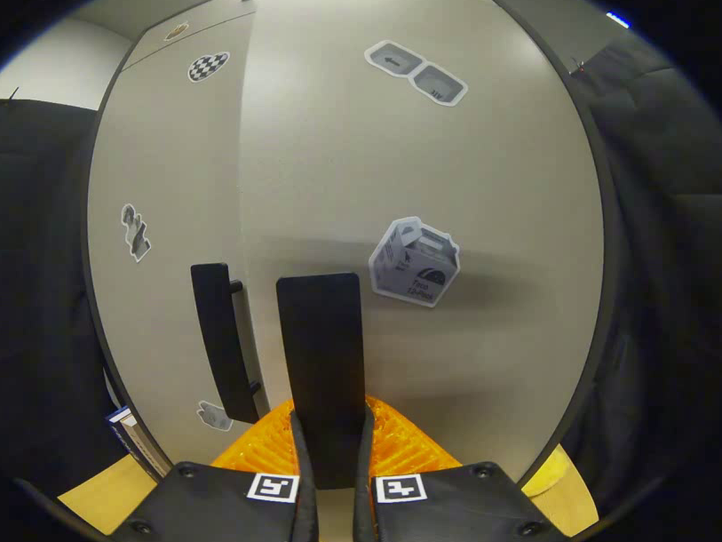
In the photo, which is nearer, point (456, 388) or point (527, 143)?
point (527, 143)

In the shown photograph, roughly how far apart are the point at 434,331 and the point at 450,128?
14.6 cm

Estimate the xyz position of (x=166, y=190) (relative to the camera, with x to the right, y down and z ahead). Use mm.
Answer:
(-177, -86, 207)

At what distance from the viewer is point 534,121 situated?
0.15 m

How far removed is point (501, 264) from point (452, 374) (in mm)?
90

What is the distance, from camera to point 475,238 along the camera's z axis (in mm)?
155

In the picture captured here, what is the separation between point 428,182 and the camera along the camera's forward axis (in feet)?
0.52

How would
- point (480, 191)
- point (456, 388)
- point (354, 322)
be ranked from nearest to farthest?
point (354, 322) < point (480, 191) < point (456, 388)

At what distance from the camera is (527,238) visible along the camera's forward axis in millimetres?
156

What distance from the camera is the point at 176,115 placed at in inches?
7.49

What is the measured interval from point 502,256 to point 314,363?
12.5 centimetres

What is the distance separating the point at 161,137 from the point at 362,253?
9.38 inches

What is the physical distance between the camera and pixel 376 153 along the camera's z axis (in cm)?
16.0

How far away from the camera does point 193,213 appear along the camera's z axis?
20.7 centimetres

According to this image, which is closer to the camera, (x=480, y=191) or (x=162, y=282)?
(x=480, y=191)

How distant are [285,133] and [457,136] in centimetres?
10.9

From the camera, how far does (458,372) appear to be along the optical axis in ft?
0.58

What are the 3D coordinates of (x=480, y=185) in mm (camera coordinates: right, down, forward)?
(72, -57, 152)

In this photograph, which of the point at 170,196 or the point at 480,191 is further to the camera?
the point at 170,196

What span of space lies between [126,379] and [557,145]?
1.746 ft

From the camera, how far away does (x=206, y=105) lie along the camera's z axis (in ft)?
0.61

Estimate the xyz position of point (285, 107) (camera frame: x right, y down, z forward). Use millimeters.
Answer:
(-46, -122, 153)

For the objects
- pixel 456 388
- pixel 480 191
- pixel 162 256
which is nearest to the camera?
pixel 480 191
